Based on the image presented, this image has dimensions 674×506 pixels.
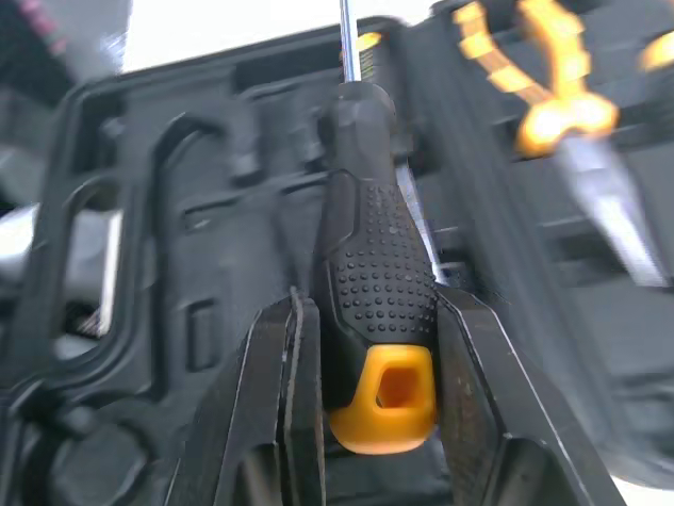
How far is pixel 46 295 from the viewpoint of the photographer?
168 millimetres

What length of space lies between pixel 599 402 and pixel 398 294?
0.084 metres

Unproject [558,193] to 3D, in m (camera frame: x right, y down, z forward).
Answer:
(0.084, -0.023, 0.158)

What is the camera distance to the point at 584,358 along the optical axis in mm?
127

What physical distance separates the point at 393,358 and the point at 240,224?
0.122 meters

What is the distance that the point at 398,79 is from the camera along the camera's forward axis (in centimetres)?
20.1

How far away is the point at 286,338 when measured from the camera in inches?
2.74

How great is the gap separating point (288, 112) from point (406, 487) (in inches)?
6.87

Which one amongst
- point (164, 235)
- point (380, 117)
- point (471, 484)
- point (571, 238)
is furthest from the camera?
point (164, 235)

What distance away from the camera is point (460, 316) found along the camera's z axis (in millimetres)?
72

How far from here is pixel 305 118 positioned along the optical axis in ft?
0.677

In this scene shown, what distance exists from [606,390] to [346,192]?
9.9 cm

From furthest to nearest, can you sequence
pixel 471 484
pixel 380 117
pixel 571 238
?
pixel 571 238 > pixel 380 117 > pixel 471 484

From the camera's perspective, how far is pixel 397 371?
76mm

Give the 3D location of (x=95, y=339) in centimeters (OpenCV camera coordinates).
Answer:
(-10.1, 3.6, 17.4)

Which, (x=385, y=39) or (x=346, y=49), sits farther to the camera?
(x=385, y=39)

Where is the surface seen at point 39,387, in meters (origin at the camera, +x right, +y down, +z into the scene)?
(-0.109, 0.049, 0.152)

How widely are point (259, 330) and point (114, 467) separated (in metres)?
0.112

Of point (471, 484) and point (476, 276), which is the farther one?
point (476, 276)

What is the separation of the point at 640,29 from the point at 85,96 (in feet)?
0.898

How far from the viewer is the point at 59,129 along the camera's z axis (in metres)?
0.210

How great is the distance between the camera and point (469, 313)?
0.073 metres

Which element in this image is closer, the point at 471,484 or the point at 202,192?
the point at 471,484
